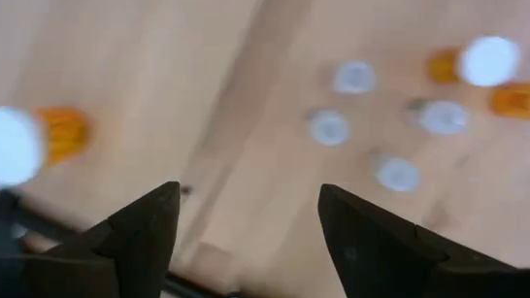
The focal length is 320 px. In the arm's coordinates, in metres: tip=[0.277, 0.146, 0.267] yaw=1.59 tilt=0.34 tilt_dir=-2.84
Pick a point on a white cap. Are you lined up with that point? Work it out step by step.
White cap: at (2, 145)
Spot straight below the gripper: (254, 155)
Offset right in the image ≈ -0.140 m
Offset up in the image ≈ 0.018 m
Image right, in the arm's axes = (cos(yaw), sin(yaw)) = (cos(1.59), sin(1.59)) = (-0.019, 1.000)
Image up, in the arm's axes = (-sin(yaw), cos(yaw)) = (-1.000, -0.019)
Move = offset right × image right + offset up × image up = -0.140 × (-0.019, 1.000) + 0.018 × (-1.000, -0.019) = (-0.015, -0.140) m
Goal = tip + move = (0.277, 0.146) + (-0.015, -0.140) = (0.262, 0.006) m
Distance to move = √((-0.015)² + (-0.140)²) = 0.141 m
Lined up (within 0.02 m)? 0.141 ≥ 0.02, so no
